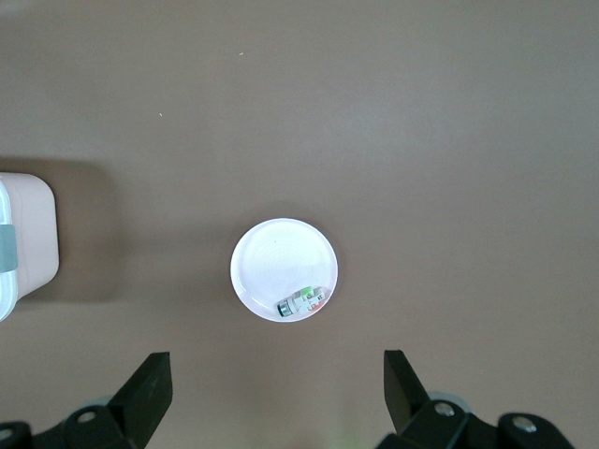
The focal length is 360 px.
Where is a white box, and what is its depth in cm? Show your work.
Pixel: (28, 210)
Endpoints: (29, 175), (29, 292)
Apparent size = 292 - 175 = 117 px
Physical size ≈ 18.7 cm
Distance from the camera = focal length × physical size / apparent size = 360 × 18.7 / 117 = 57.5 cm
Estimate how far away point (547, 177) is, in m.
0.607
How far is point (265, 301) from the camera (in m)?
0.644
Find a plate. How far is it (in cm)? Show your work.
Pixel: (284, 256)
Endpoints: (247, 232), (321, 307)
Apparent size = √((321 - 247)² + (307 - 232)²) = 105 px
Physical size ≈ 18.1 cm
Distance from the camera = focal length × physical size / apparent size = 360 × 18.1 / 105 = 62.1 cm
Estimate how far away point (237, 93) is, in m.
0.595
